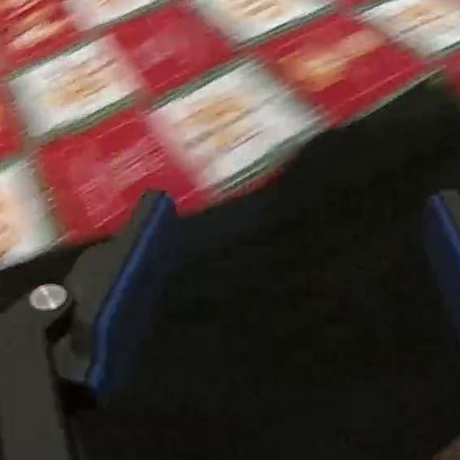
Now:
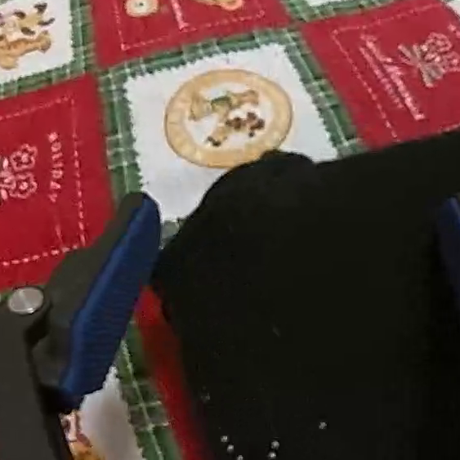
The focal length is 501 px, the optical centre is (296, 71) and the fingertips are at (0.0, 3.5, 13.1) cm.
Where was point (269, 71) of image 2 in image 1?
[7, 190]
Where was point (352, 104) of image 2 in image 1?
[66, 208]
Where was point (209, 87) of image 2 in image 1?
out of view
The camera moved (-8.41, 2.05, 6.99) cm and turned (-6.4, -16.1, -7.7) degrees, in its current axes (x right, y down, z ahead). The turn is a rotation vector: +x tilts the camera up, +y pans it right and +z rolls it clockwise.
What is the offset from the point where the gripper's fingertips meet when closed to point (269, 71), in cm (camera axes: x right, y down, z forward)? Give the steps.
Same point in image 1: (7, 190)
Lens distortion: too large to triangulate
Depth by eye: about 21.7 cm
Right of the camera = (x - centre x) * depth / focal length = (269 - 296) * 21.7 / 501 = -1.2 cm
Down from the camera = (y - centre y) * depth / focal length = (71 - 71) * 21.7 / 501 = 0.0 cm
Offset = (right, down, depth) - fingertips = (-1.2, 0.0, 21.7) - (0.0, 3.5, 13.1) = (-1.2, -3.5, 8.6) cm
Between the fingers? no
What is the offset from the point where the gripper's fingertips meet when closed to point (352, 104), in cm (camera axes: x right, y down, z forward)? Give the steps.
Same point in image 1: (66, 208)
Lens distortion: too large to triangulate
Depth by eye: about 20.6 cm
Right of the camera = (x - centre x) * depth / focal length = (352 - 296) * 20.6 / 501 = 2.3 cm
Down from the camera = (y - centre y) * depth / focal length = (104 - 71) * 20.6 / 501 = 1.4 cm
Offset = (right, down, depth) - fingertips = (2.3, 1.4, 20.6) - (0.0, 3.5, 13.1) = (2.3, -2.1, 7.5) cm
Between the fingers? no
